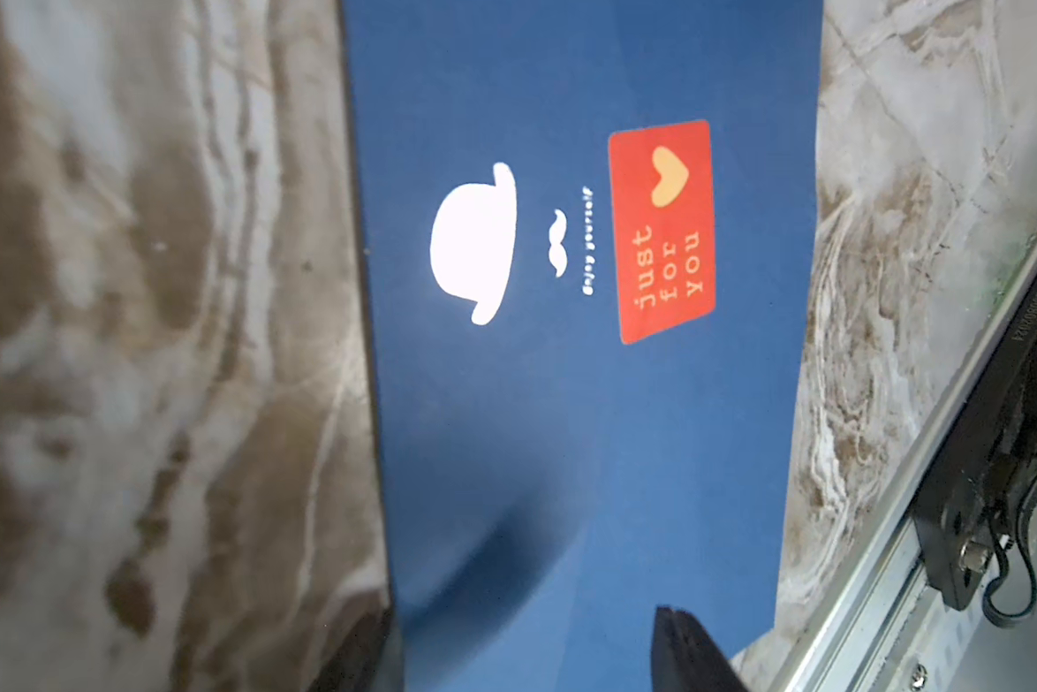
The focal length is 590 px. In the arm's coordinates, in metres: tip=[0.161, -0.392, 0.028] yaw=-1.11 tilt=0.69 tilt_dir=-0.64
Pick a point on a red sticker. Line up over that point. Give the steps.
Red sticker: pixel (660, 158)
Where the gripper would land: (488, 601)
Gap right in the image ~ 0.038 m
Gap up in the image ~ 0.072 m
Image right, in the arm's axes = (cos(yaw), sin(yaw)) = (cos(-1.11), sin(-1.11)) = (0.445, -0.896)
Image up, in the arm's axes = (-sin(yaw), cos(yaw)) = (0.896, 0.445)
Move = gap right * image right + gap up * image up = 0.038 * (0.445, -0.896) + 0.072 * (0.896, 0.445) = (0.081, -0.002) m
New position = tip + move = (0.161, -0.392) + (0.081, -0.002) = (0.242, -0.394) m
Length of the move = sqrt(0.081**2 + (-0.002)**2) = 0.081 m
Already lined up (within 0.02 m)? 0.081 >= 0.02, so no
